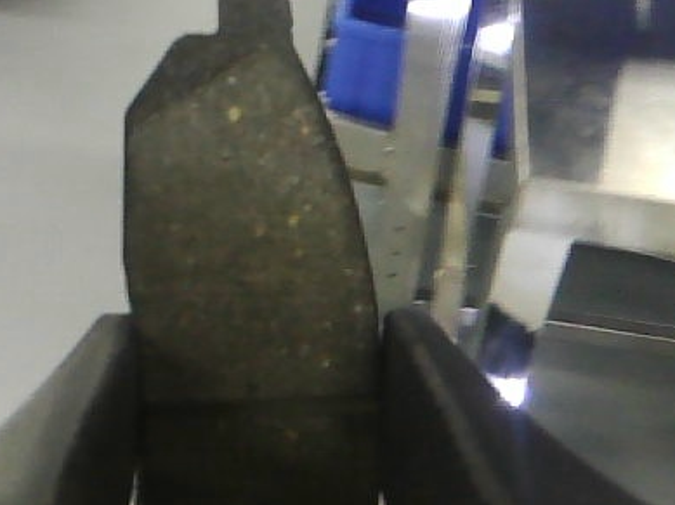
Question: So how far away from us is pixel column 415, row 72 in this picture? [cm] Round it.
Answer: About 105 cm.

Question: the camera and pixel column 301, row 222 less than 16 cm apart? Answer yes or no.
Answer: Yes

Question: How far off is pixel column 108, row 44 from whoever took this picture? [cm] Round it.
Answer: 196 cm from the camera.

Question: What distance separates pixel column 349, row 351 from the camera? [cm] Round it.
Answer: The depth is 12 cm.

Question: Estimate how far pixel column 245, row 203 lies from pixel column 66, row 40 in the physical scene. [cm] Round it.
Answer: About 201 cm.

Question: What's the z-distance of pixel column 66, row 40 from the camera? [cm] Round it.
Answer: Somewhere near 196 cm.

